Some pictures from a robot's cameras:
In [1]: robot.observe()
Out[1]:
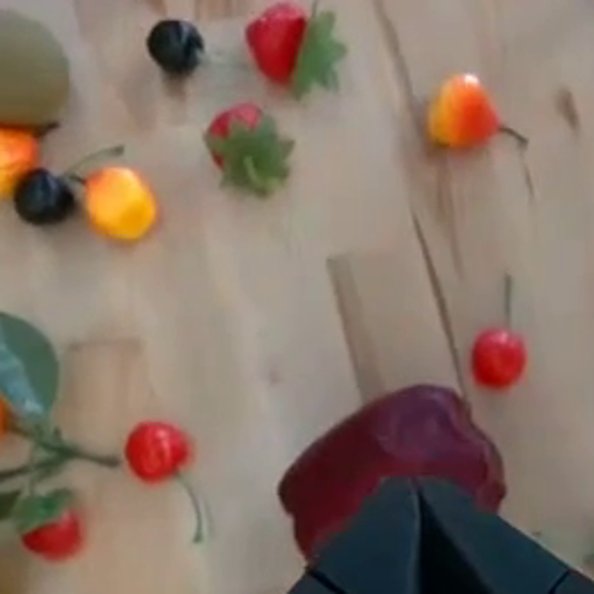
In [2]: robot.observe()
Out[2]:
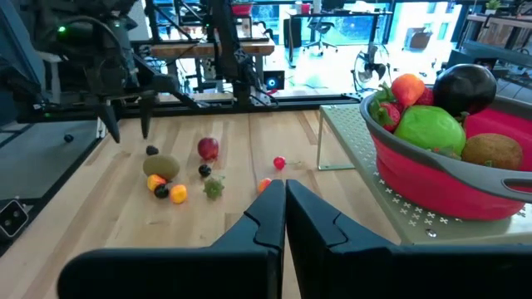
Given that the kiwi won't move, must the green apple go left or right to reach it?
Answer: Left.
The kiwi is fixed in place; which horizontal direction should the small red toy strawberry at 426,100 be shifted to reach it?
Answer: Left.
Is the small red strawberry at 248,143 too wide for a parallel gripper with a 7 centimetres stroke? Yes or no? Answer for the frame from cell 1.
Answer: No.
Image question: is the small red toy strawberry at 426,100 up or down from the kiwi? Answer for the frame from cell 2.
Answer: Up.
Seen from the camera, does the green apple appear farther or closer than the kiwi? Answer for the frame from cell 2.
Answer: Closer.
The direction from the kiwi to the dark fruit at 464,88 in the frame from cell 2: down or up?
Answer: Up.
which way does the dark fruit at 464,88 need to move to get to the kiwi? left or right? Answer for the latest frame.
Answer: Left.
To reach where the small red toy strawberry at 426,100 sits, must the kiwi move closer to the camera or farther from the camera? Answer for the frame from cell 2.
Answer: Closer.
